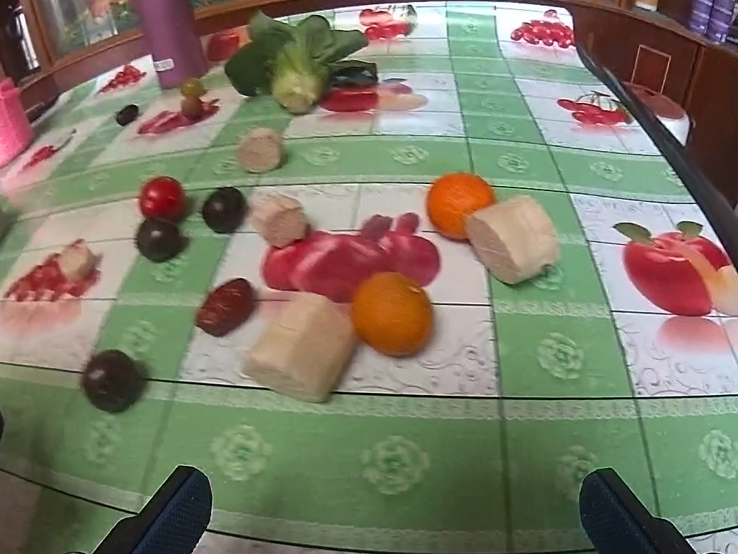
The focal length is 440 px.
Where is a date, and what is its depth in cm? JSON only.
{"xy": [225, 307], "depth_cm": 18.0}
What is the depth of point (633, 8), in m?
0.869
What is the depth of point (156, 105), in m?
0.377
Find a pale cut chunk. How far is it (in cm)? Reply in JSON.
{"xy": [302, 346], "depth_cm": 14.9}
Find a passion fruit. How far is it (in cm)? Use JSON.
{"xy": [112, 381], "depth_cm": 15.4}
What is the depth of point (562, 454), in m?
0.149
